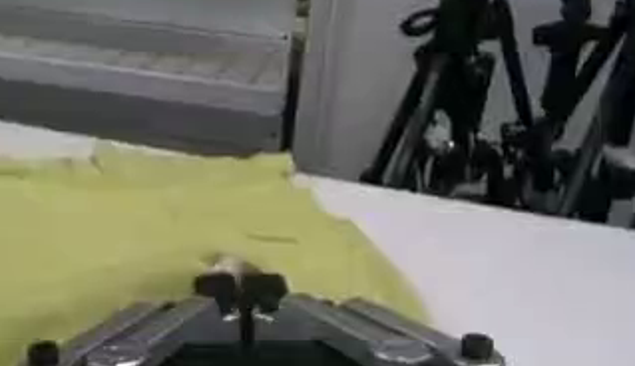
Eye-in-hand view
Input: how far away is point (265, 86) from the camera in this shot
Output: 0.977m
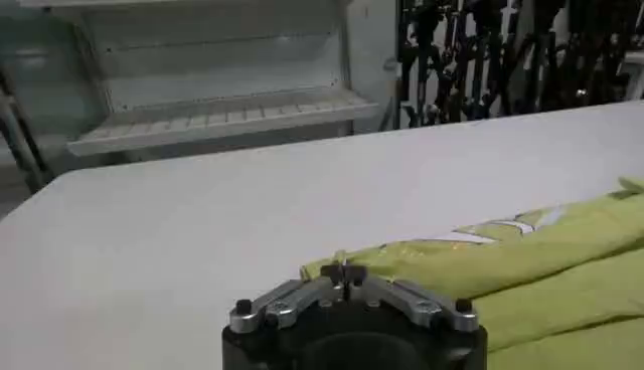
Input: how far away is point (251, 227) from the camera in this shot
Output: 0.359m
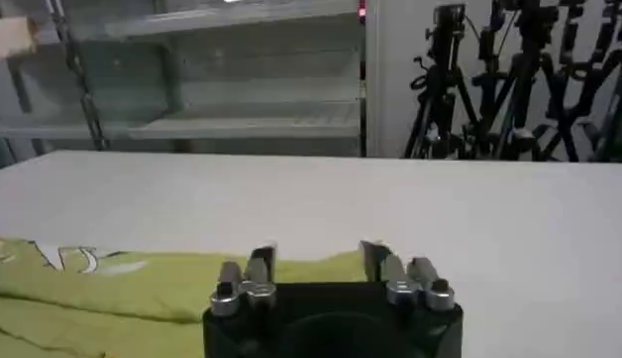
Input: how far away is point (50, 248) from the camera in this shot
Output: 0.405m
